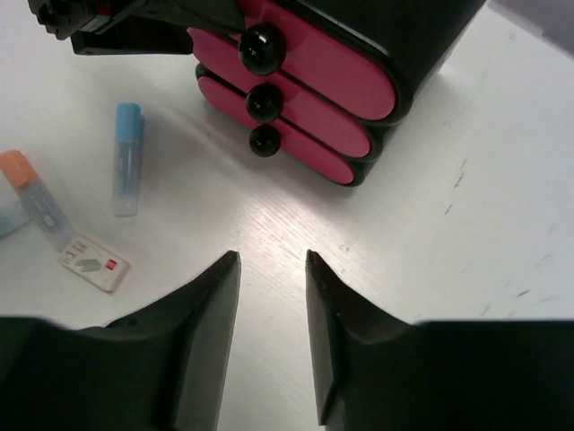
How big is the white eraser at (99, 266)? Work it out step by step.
Real size ≈ 6.0 cm
Edge pixels: (66, 247), (121, 279)
Apparent size = √((121 - 66)² + (279 - 247)²) = 64 px
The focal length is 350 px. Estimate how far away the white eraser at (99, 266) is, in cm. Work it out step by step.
Depth = focal length × real size / apparent size = 350 × 6.0 / 64 = 32.8 cm
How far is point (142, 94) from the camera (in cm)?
38.4
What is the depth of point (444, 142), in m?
0.381
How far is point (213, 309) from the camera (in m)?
0.100
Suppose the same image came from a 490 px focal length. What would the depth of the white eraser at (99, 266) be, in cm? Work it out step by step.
Depth = focal length × real size / apparent size = 490 × 6.0 / 64 = 45.9 cm
